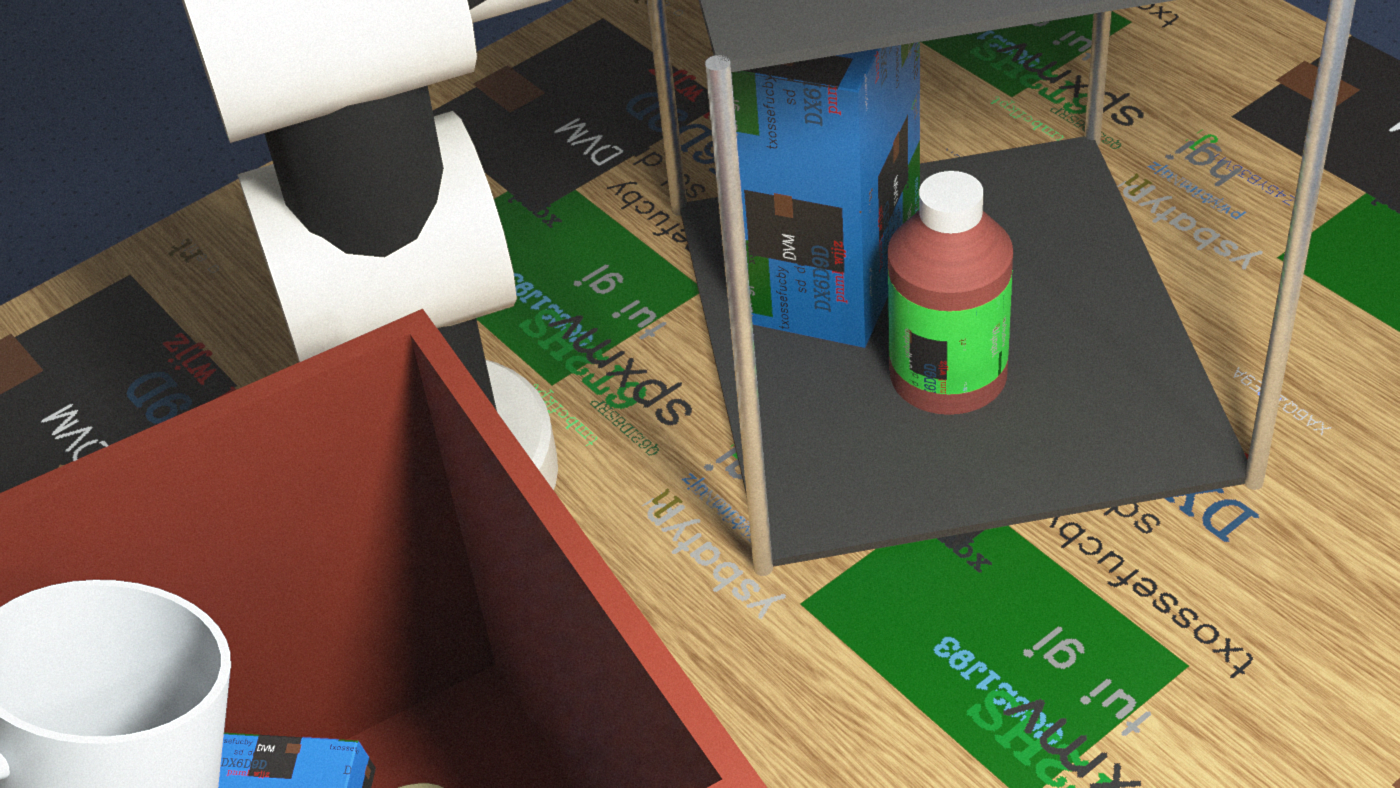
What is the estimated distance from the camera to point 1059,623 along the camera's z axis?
92.1 centimetres

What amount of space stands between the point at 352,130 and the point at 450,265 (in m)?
0.09

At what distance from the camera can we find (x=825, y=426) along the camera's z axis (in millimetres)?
1011

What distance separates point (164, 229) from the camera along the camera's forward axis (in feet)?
3.83

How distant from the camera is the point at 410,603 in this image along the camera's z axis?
86.9 centimetres

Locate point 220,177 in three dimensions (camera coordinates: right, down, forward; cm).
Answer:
(-60.9, -27.5, 252.6)

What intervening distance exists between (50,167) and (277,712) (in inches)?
73.68

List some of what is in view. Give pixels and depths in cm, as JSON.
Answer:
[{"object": "box", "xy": [827, 185], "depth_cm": 97.3}]

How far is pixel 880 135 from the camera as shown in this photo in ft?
3.22

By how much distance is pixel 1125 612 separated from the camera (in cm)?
92.2

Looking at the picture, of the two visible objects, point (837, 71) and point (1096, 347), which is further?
point (1096, 347)

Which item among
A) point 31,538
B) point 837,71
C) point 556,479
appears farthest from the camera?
point 556,479

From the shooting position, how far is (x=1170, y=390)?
1.01 m

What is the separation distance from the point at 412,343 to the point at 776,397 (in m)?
0.30

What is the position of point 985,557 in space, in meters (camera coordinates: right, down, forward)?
(0.137, 0.078, 0.951)

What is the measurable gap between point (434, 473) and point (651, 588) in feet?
0.55

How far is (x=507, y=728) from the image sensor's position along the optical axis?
90.1 cm

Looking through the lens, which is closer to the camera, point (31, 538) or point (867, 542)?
point (31, 538)
